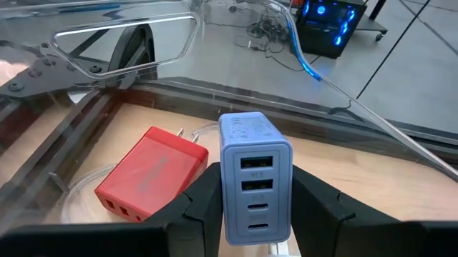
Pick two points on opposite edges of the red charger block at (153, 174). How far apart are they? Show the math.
Physical size ≈ 6.1 cm
Endpoints: (117, 214), (185, 139)
Size in the image = √((185 - 117)² + (214 - 139)²) = 101 px
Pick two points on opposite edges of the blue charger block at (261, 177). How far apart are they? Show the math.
Physical size ≈ 2.6 cm
Endpoints: (222, 179), (291, 176)
Size in the image = √((291 - 222)² + (179 - 176)²) = 69 px
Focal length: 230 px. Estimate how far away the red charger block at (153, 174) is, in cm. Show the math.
Distance = focal length × physical size / size in the image = 230 × 6.1 / 101 = 13.9 cm
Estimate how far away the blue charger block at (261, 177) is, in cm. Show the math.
Distance = focal length × physical size / size in the image = 230 × 2.6 / 69 = 8.7 cm
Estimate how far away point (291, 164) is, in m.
0.09
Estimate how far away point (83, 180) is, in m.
0.16
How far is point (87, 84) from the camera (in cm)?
19.0
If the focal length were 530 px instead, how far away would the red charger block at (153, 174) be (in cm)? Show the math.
Distance = focal length × physical size / size in the image = 530 × 6.1 / 101 = 32.0 cm
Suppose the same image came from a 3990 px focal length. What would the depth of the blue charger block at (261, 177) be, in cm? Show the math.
Distance = focal length × physical size / size in the image = 3990 × 2.6 / 69 = 150.3 cm
